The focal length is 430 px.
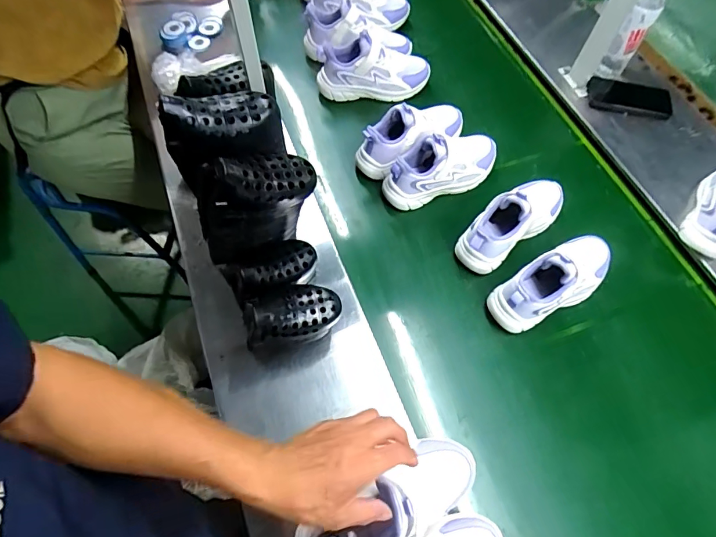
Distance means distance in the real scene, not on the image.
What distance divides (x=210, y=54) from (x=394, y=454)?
0.867 meters

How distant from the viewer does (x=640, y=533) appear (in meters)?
0.564

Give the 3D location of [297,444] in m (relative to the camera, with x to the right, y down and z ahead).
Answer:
(-0.056, 0.165, 0.410)

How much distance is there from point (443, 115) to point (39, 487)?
0.764 metres

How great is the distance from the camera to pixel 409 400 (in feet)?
2.101

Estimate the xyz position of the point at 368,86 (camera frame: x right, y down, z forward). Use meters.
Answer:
(0.022, -0.366, 0.860)

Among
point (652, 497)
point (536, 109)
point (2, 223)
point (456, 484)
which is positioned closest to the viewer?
point (456, 484)

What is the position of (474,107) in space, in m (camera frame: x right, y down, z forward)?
(0.250, -0.346, 0.910)

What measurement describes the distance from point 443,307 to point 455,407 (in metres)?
0.155

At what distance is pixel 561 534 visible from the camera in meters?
0.560

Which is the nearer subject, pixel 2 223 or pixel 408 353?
pixel 408 353

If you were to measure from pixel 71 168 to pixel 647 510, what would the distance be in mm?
1207

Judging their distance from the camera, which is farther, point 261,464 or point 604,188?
point 604,188

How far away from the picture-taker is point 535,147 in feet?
2.793

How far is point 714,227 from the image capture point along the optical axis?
0.672 meters

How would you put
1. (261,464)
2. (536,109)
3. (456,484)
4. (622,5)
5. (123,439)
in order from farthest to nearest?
(536,109), (622,5), (456,484), (261,464), (123,439)

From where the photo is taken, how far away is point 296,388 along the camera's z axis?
0.615 m

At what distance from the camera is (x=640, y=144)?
82.5 centimetres

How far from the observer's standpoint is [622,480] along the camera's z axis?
0.595 metres

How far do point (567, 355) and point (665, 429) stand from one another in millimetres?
163

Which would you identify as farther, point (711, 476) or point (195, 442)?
point (711, 476)

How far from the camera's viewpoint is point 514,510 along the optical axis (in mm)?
577

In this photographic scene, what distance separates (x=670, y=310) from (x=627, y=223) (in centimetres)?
17.4
